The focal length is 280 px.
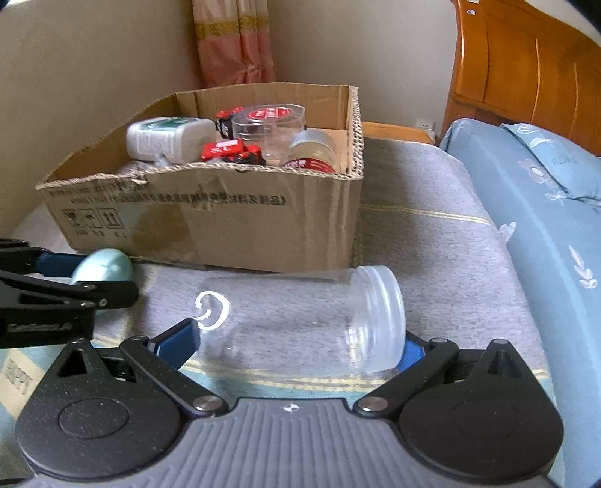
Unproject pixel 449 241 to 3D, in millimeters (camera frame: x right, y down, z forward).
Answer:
(130, -13, 205)

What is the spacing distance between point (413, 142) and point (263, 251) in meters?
0.294

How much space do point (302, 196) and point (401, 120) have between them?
116.5 cm

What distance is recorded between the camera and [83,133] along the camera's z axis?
15.34 inches

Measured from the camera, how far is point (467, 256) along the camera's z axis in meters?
0.192

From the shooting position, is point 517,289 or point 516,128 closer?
point 517,289

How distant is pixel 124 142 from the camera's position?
9.89 inches

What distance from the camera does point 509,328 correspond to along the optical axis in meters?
0.146

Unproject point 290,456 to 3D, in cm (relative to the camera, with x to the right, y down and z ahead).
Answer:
(0.0, 3.6, 4.2)

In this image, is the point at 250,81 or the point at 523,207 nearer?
the point at 523,207

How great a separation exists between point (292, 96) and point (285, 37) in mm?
855

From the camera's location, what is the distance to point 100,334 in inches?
6.08

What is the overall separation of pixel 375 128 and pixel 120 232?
35.4cm

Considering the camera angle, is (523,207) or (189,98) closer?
(189,98)

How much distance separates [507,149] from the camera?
616mm

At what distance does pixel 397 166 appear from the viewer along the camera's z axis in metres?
0.286

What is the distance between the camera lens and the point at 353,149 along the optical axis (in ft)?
0.483

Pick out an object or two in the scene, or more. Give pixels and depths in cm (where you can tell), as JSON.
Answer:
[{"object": "blanket", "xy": [432, 263], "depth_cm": 18.9}, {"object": "clear jar", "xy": [300, 319]}]
